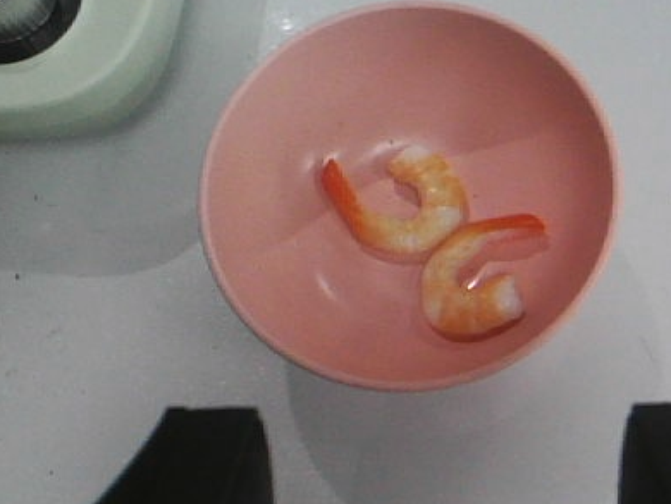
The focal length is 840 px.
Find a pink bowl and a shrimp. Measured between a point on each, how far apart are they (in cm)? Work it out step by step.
Pink bowl: at (449, 79), depth ~ 30.9 cm
Shrimp: at (463, 312), depth ~ 29.5 cm
Difference across the image ~ 8.4 cm
Depth difference = 30.9 - 29.5 = 1.4 cm
Straight-line distance = sqrt(difference across the image**2 + depth difference**2) = sqrt(8.4**2 + 1.4**2) = 8.5 cm
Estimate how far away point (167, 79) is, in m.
0.356
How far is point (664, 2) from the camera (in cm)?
35.6
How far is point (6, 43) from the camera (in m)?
0.294
